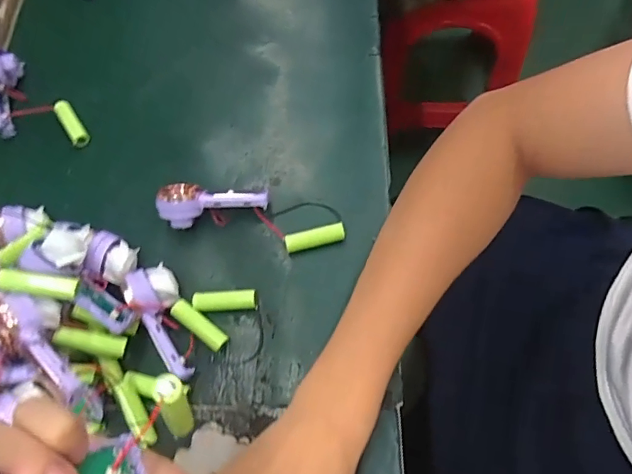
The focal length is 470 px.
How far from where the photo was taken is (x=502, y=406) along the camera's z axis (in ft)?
1.74

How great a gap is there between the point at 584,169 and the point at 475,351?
0.30 m

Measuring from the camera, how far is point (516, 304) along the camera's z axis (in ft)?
1.74

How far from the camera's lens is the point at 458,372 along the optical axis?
55.0cm

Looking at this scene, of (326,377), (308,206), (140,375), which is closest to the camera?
(326,377)

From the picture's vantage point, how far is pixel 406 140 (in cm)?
120.8

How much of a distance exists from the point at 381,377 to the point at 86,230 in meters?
0.26

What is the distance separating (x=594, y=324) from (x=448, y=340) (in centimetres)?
15.3

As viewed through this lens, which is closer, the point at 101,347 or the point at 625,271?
the point at 101,347

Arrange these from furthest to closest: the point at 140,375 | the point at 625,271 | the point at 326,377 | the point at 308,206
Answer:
the point at 625,271 > the point at 308,206 > the point at 140,375 > the point at 326,377

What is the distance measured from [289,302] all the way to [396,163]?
3.000 ft

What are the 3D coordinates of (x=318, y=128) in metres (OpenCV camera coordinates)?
(0.003, -0.103, 0.449)

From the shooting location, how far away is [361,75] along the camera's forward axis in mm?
470

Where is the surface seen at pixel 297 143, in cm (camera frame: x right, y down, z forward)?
(-1.7, -8.8, 44.4)

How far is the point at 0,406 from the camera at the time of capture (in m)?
0.30

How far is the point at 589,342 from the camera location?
50.3 cm

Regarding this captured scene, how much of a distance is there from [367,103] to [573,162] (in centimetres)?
20.5

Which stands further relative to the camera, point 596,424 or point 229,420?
point 596,424

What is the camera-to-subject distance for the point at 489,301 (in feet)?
1.77

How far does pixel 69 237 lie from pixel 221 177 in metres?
0.14

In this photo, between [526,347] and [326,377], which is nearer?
[326,377]

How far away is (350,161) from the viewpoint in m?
0.43

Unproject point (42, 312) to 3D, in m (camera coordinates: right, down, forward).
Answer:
(-0.188, 0.052, 0.325)
